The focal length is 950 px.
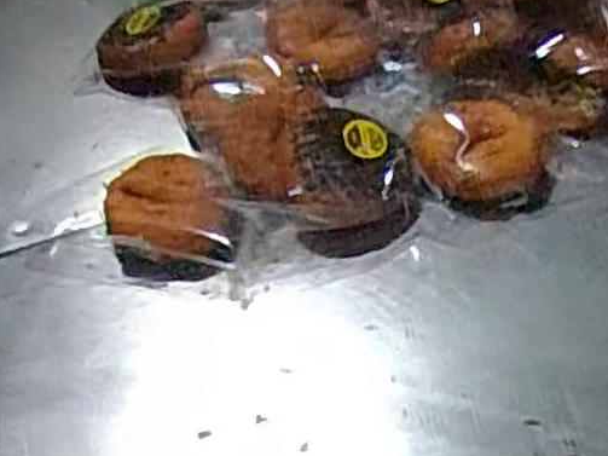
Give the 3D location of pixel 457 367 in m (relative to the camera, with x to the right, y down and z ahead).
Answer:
(0.097, 0.088, 0.604)

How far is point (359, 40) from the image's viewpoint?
815mm

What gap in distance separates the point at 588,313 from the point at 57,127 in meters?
0.48

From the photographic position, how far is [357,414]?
582 millimetres

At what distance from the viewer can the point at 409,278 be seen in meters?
0.66

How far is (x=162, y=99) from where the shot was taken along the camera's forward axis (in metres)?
0.82

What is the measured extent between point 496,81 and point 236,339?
29.3cm

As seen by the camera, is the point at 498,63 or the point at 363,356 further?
the point at 498,63

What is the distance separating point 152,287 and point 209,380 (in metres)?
0.10

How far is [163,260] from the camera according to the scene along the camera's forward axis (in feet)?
2.26

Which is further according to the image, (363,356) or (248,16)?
(248,16)

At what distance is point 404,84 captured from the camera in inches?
30.69

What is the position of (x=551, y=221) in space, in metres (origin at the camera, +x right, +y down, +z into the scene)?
(0.179, -0.004, 0.684)

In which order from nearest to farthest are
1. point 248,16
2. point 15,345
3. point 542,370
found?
point 542,370 → point 15,345 → point 248,16

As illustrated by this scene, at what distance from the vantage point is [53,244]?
0.72 metres

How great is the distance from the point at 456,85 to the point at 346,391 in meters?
0.28

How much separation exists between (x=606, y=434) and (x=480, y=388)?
0.08 m

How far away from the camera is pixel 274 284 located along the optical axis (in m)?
0.67

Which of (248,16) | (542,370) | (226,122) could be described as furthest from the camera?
(248,16)

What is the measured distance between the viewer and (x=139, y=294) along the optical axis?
2.229 feet

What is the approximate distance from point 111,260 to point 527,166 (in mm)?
316

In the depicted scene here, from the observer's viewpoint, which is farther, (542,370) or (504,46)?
(504,46)

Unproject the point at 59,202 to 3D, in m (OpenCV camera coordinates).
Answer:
(-0.190, -0.020, 0.747)
